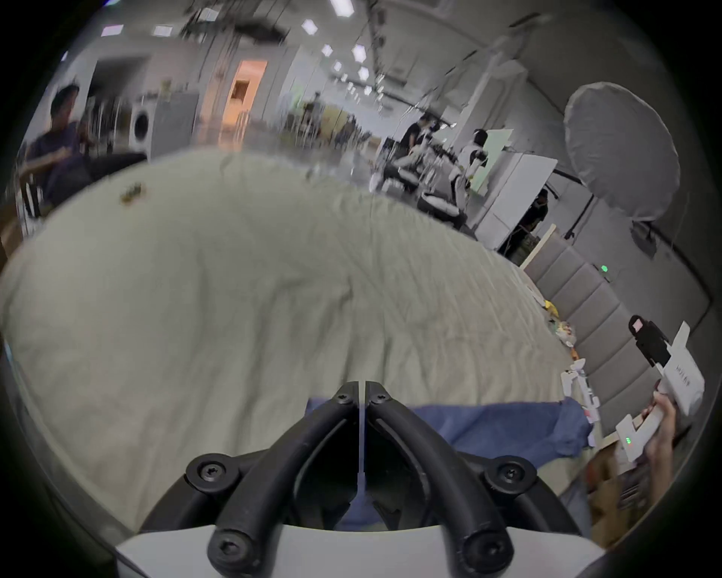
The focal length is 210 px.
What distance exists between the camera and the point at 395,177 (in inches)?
138.96

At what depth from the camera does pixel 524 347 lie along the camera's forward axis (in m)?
0.450

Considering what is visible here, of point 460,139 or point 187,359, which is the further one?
point 460,139

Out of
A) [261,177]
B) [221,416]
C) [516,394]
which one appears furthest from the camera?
[261,177]

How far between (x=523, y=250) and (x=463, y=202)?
2145 millimetres

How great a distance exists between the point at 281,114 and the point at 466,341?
6.947 metres

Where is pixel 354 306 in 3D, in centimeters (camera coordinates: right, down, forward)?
(-1.1, 2.5, 31.0)

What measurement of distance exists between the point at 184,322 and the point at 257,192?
40.8 cm

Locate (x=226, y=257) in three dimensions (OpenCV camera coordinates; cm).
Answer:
(-20.2, -4.8, 27.9)

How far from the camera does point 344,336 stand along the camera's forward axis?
0.870ft

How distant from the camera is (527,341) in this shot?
0.478 metres

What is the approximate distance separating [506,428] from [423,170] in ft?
14.673

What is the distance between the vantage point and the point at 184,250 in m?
0.251

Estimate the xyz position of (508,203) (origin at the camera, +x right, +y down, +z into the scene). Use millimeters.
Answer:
(2241, -1324, 2605)

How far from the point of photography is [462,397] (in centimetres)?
26.0

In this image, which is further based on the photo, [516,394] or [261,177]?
[261,177]

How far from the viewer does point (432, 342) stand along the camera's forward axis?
0.320m

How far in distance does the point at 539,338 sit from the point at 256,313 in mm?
784

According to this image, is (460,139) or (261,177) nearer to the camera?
(261,177)

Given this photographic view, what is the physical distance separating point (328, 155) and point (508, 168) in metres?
3.640

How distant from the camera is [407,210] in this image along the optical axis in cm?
86.8

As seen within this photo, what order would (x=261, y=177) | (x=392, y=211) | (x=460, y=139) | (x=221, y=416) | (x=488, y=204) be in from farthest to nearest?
(x=460, y=139) > (x=488, y=204) > (x=392, y=211) > (x=261, y=177) > (x=221, y=416)

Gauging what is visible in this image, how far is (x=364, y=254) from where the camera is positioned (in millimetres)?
432
